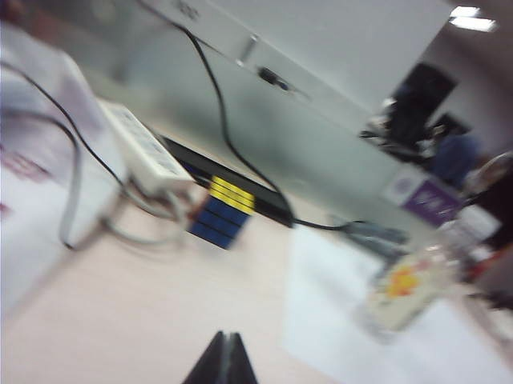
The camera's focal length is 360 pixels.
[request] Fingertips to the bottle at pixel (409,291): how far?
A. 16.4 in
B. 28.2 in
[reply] A. 16.4 in
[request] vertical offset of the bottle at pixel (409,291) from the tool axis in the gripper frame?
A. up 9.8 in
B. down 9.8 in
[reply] B. down 9.8 in
